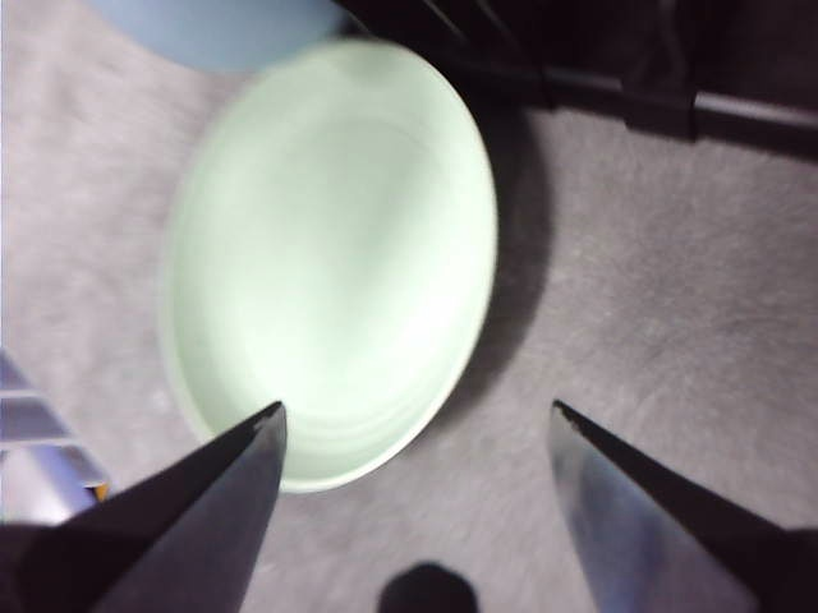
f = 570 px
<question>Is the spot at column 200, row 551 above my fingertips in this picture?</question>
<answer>No</answer>
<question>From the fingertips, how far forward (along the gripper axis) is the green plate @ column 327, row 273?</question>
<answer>Approximately 15.6 cm</answer>
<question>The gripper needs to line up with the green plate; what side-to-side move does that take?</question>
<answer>Left 4.5 cm</answer>
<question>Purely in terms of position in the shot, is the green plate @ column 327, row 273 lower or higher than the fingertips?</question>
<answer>Higher</answer>
